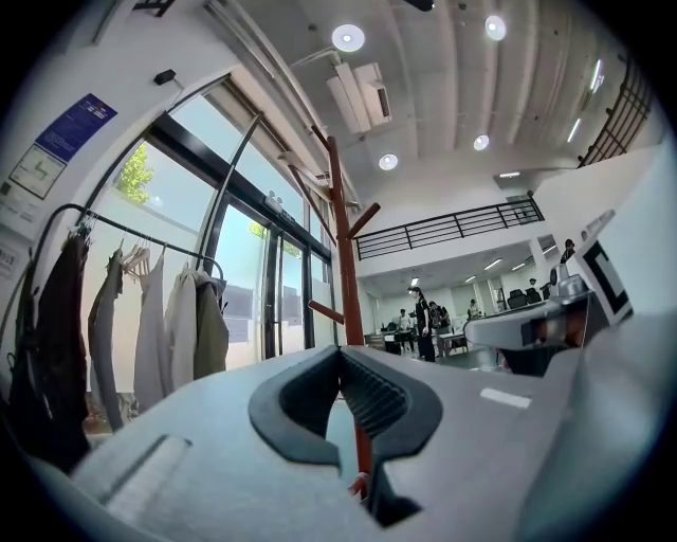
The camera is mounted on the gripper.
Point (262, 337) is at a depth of five feet.
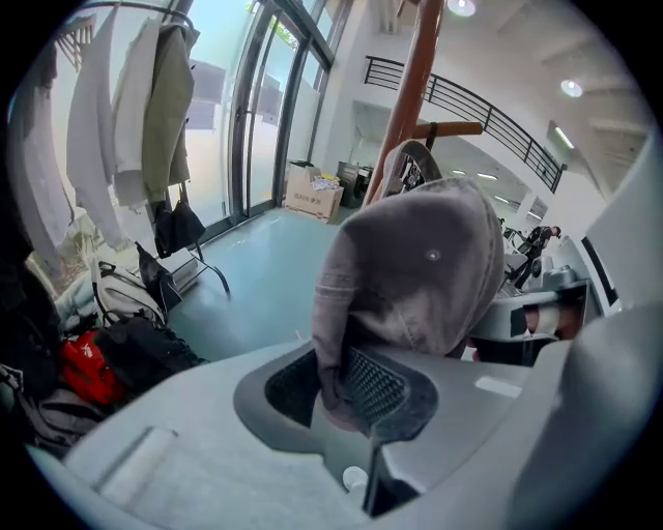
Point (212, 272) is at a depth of three feet.
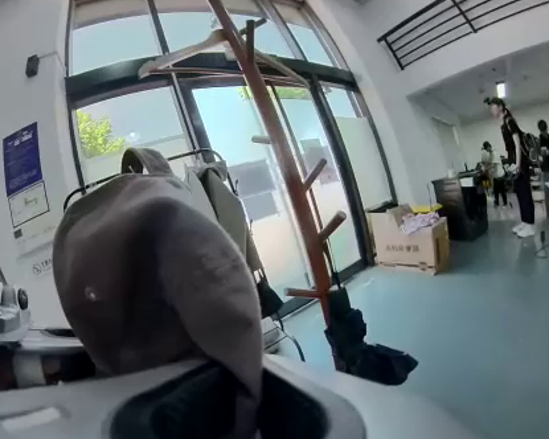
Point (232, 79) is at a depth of six feet.
